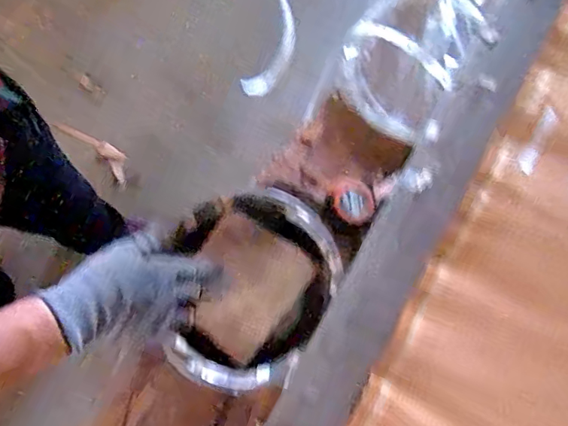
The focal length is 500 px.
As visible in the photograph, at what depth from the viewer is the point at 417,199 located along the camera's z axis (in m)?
0.436

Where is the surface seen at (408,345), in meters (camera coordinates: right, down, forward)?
(0.100, 0.106, 0.409)

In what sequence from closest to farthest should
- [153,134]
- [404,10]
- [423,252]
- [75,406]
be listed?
[423,252] → [75,406] → [404,10] → [153,134]

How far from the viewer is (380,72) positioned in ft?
2.038

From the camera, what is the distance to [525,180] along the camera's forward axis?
0.430 meters

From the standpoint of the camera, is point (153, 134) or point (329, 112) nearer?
point (329, 112)

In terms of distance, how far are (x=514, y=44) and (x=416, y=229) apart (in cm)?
19.3

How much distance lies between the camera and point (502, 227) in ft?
1.395

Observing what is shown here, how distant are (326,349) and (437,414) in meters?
0.097

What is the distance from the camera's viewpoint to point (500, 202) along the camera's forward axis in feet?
1.402

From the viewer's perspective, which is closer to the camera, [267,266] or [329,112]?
[267,266]

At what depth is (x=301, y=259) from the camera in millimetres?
548

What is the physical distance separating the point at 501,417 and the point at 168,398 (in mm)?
341

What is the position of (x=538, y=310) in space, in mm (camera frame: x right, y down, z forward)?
(205, 79, 416)

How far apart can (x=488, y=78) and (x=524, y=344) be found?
22.9 cm

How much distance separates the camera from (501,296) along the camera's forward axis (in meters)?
0.418

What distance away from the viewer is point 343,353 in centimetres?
40.6

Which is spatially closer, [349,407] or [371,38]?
[349,407]

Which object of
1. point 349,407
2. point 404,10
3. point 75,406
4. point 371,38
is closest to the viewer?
point 349,407

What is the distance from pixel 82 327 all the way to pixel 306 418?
0.631 feet

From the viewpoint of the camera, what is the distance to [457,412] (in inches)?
15.62

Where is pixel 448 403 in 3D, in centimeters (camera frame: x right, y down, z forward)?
(12.8, 14.9, 39.9)

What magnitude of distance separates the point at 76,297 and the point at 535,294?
0.373 meters
